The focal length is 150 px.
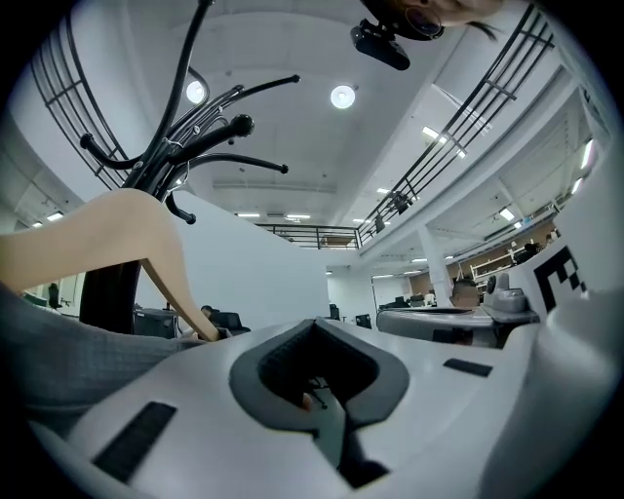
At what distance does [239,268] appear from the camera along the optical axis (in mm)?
2243

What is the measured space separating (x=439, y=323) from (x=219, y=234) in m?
2.920

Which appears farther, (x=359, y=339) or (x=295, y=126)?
(x=295, y=126)

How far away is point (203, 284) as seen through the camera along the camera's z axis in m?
1.927

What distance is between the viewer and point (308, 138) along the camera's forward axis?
154.41 inches

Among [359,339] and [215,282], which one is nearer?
[359,339]

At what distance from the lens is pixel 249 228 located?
264.6 cm

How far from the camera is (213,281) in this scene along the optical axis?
6.552 feet

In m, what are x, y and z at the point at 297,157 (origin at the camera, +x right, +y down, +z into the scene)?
(-0.495, -3.106, 4.521)

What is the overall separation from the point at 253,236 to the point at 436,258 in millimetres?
3470

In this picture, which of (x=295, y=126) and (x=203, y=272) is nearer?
(x=203, y=272)

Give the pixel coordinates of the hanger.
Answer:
[117,224]

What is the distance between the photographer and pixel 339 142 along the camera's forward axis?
4.025 meters

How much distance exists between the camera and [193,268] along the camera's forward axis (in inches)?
77.51

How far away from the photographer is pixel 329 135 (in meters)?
3.829

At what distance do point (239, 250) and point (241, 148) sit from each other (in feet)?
12.070

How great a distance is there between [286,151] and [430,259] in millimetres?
4995

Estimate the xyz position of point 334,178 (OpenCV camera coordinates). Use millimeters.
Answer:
(884, -2756, 5444)
